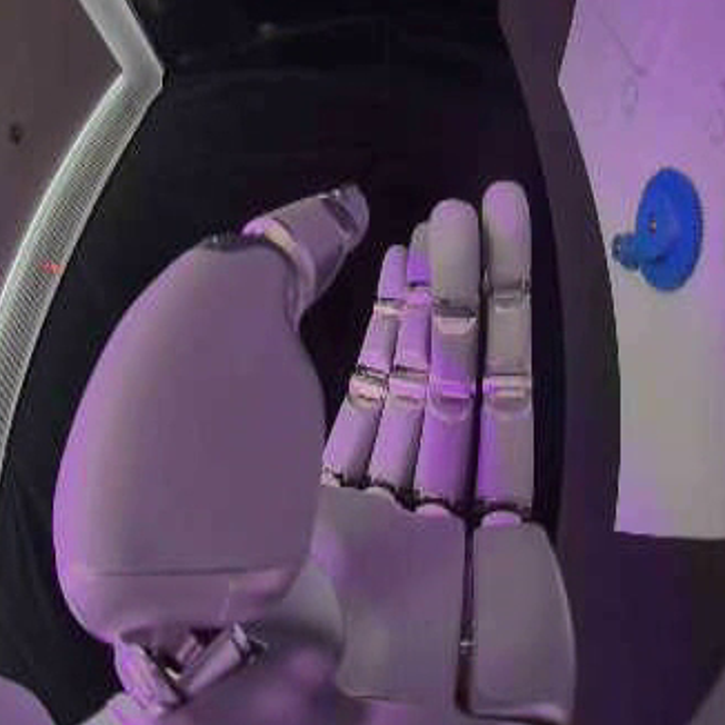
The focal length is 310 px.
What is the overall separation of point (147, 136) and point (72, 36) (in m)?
0.673

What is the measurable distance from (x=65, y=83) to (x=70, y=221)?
59.0 centimetres

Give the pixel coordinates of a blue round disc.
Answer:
(666, 227)

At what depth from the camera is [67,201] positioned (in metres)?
0.846

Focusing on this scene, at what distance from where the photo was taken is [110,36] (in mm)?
794

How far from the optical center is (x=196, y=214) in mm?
825

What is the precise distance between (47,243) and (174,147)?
28.43 inches

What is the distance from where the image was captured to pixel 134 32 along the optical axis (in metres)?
0.900

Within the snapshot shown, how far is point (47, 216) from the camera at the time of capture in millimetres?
780

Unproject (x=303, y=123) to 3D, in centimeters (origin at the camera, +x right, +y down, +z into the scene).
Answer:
(-17.2, -61.7, 83.0)

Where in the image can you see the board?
(666, 412)

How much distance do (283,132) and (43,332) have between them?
129.5cm

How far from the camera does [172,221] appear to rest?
2.745ft

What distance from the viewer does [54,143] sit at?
0.732 metres

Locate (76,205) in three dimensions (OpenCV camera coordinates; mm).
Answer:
(-1310, -553, 887)

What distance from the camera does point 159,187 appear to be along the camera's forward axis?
889 millimetres
